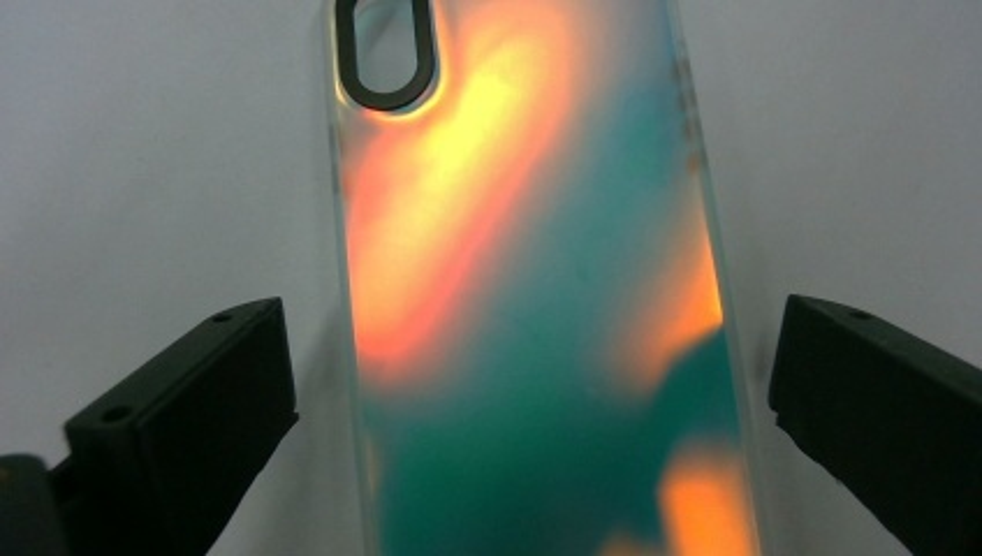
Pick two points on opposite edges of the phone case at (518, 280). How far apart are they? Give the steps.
True size ~ 7.5 cm
Opposite edges: (348, 295), (713, 263)
Size in pixels = sqrt((713 - 348)**2 + (295 - 263)**2) = 366 px
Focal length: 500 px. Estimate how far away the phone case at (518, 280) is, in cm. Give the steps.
Distance from the camera = focal length * true size / size in pixels = 500 * 7.5 / 366 = 10.2 cm
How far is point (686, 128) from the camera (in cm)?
11.3
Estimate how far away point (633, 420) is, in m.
0.090
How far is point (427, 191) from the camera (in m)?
0.096
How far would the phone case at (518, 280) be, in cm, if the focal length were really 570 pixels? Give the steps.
Distance from the camera = focal length * true size / size in pixels = 570 * 7.5 / 366 = 11.7 cm
